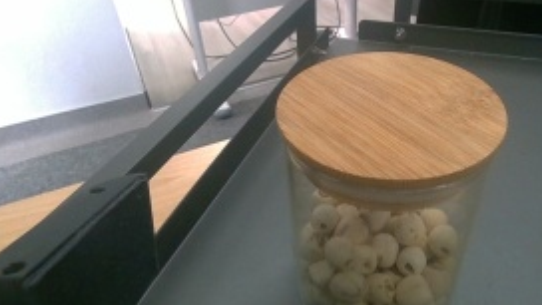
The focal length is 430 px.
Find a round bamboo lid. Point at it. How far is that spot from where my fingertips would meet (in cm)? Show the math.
Where the fingertips would meet: at (352, 192), depth ≈ 11.4 cm
Round bamboo lid: at (391, 118), depth ≈ 11.5 cm
Ahead = object depth − fingertip depth = 11.5 − 11.4 = 0.1 cm
Right of the fingertips ≈ 1.0 cm
Down from the fingertips ≈ -2.0 cm
Straight-line distance = √(ahead² + right² + down²) = √(0.1² + 1.0² + (-2.0)²) = 2.2 cm
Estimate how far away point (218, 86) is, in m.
0.187
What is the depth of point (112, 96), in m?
1.801
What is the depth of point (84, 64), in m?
1.676
